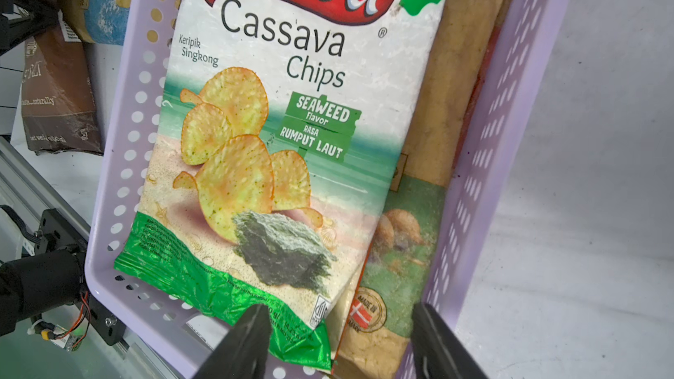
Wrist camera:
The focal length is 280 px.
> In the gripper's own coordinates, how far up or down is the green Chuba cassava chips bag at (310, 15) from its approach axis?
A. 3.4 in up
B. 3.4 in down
A. 3.4 in up
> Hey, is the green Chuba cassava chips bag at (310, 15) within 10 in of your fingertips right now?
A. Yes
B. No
A. Yes
